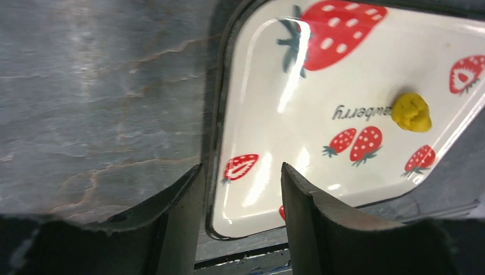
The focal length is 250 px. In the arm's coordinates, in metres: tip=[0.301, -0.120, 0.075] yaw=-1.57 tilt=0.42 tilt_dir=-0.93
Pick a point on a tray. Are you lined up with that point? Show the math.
Tray: at (327, 57)
Spot straight below the gripper: (216, 116)
Error right in the picture ≈ 0.093 m
Error up in the picture ≈ 0.038 m
Picture right, in the arm's axes = (cos(yaw), sin(yaw)) = (cos(-1.57), sin(-1.57)) = (0.001, -1.000)
Picture up, in the arm's axes = (-sin(yaw), cos(yaw)) = (1.000, 0.001)
Move = error right × picture right + error up × picture up = 0.093 × (0.001, -1.000) + 0.038 × (1.000, 0.001) = (0.038, -0.093) m
Target = tip + move = (0.301, -0.120) + (0.038, -0.093) = (0.339, -0.213) m
Distance to move = √(0.038² + (-0.093)²) = 0.100 m
Lined up (within 0.02 m)? 0.100 ≥ 0.02, so no
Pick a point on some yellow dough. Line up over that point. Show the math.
Yellow dough: at (409, 114)
Spot straight below the gripper: (216, 116)
Error right in the picture ≈ 0.186 m
Error up in the picture ≈ -0.021 m
Picture right, in the arm's axes = (cos(yaw), sin(yaw)) = (cos(-1.57), sin(-1.57)) = (0.001, -1.000)
Picture up, in the arm's axes = (-sin(yaw), cos(yaw)) = (1.000, 0.001)
Move = error right × picture right + error up × picture up = 0.186 × (0.001, -1.000) + (-0.021) × (1.000, 0.001) = (-0.021, -0.186) m
Target = tip + move = (0.301, -0.120) + (-0.021, -0.186) = (0.280, -0.306) m
Distance to move = √((-0.021)² + (-0.186)²) = 0.187 m
Already lined up (within 0.02 m)? 0.187 ≥ 0.02, so no
